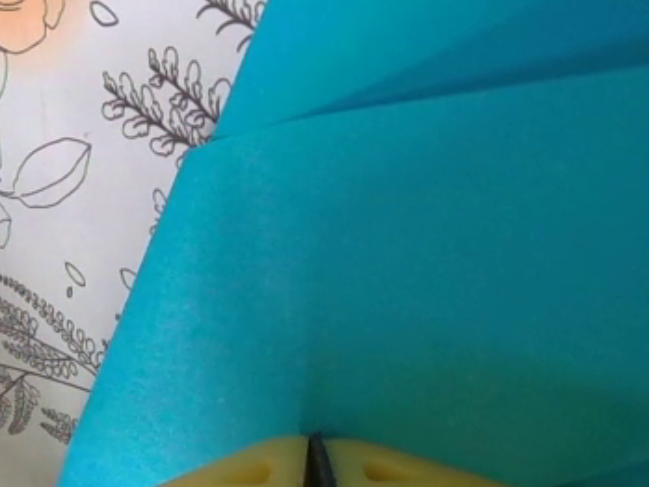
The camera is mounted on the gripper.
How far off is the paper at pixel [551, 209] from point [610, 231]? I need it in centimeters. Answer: 0.5
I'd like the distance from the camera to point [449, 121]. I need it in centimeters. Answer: 6.7
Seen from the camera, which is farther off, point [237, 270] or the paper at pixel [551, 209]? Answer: point [237, 270]
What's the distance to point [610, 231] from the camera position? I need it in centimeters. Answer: 6.3
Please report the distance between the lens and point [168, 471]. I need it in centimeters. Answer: 10.7
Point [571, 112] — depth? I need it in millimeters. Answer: 62
